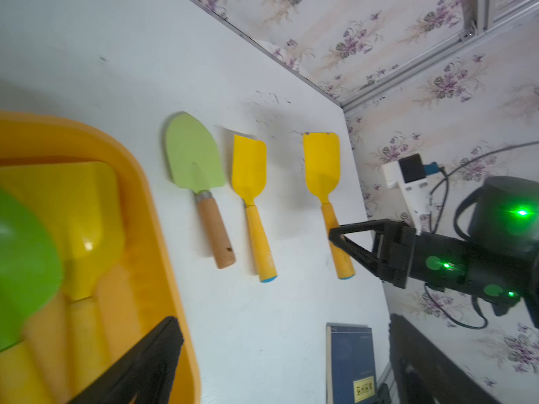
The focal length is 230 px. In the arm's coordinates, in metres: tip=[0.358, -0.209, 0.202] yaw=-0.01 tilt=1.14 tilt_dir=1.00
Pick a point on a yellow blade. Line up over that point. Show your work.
Yellow blade: at (74, 217)
Where the gripper would land: (144, 315)
Gap right in the picture ≈ -0.066 m
Gap up in the picture ≈ 0.064 m
Picture right, in the arm's axes = (cos(yaw), sin(yaw)) = (cos(-0.01), sin(-0.01)) = (1.000, -0.010)
Picture up, in the arm's axes = (-sin(yaw), cos(yaw)) = (0.010, 1.000)
Move = gap right × picture right + gap up × picture up = -0.066 × (1.000, -0.010) + 0.064 × (0.010, 1.000) = (-0.065, 0.065) m
New position = tip + move = (0.358, -0.209) + (-0.065, 0.065) = (0.293, -0.144) m
Length of the move = √((-0.065)² + 0.065²) = 0.092 m
Lined up to begin with (within 0.02 m)? 0.092 ≥ 0.02, so no
